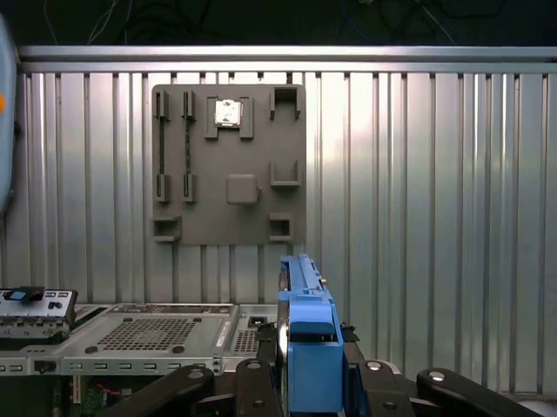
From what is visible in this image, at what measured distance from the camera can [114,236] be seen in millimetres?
473

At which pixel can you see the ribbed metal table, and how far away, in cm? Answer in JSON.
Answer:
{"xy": [434, 218], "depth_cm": 47.9}

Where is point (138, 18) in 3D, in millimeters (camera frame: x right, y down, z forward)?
(-521, -726, 1270)

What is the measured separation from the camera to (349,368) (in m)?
0.12

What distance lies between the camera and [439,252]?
1.574 ft

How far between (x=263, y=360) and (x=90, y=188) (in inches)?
17.62

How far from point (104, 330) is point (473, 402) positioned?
0.37 meters

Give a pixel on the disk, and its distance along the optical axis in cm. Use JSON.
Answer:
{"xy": [304, 294], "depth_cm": 14.7}

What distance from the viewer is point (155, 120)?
453 millimetres

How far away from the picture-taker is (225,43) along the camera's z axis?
4.180ft

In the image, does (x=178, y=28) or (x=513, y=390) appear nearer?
(x=513, y=390)

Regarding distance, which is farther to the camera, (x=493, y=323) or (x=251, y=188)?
(x=493, y=323)

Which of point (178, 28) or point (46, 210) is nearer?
point (46, 210)

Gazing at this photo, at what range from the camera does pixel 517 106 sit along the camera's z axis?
0.48 metres

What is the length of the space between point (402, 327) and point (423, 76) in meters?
0.35

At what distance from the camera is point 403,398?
0.294 ft

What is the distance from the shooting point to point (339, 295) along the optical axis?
0.48m

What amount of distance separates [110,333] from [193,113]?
0.922 feet

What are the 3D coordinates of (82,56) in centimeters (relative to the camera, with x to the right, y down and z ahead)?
(-26.8, -21.4, 46.4)

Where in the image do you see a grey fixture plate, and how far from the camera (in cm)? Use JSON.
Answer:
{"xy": [227, 164], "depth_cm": 46.5}
